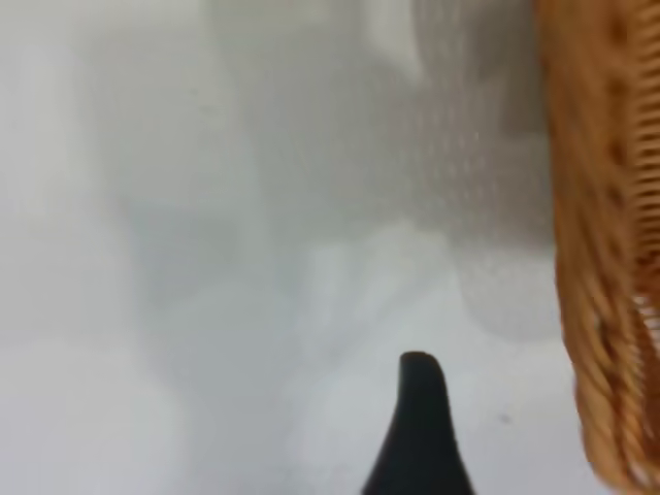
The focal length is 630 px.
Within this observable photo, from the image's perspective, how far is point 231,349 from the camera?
10.13 inches

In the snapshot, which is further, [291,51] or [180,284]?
[180,284]

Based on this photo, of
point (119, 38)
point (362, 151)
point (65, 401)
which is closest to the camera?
point (119, 38)

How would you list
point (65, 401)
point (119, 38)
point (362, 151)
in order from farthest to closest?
point (65, 401)
point (362, 151)
point (119, 38)

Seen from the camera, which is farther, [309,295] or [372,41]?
[309,295]

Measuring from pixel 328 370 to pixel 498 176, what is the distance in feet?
0.349

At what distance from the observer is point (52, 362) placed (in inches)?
9.79

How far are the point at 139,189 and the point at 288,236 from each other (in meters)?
0.056

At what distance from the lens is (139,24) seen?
0.198m

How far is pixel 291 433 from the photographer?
0.281 m

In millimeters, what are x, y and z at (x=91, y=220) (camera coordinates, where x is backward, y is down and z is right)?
(-225, -12, -87)

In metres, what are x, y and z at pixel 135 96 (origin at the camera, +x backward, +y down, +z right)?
(-0.208, -0.052, -0.066)

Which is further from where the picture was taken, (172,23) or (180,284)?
(180,284)

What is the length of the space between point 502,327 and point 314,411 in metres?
0.090

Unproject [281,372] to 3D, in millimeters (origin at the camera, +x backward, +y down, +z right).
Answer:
(-266, 50, -24)

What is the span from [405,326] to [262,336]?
60mm

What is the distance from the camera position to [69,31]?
0.196 m

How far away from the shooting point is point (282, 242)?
0.239 m

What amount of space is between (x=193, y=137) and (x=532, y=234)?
0.447 ft

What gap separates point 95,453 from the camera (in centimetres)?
27.1

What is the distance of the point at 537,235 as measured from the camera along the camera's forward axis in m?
0.254

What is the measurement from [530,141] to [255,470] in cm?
18.5

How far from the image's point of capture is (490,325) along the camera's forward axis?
10.67 inches
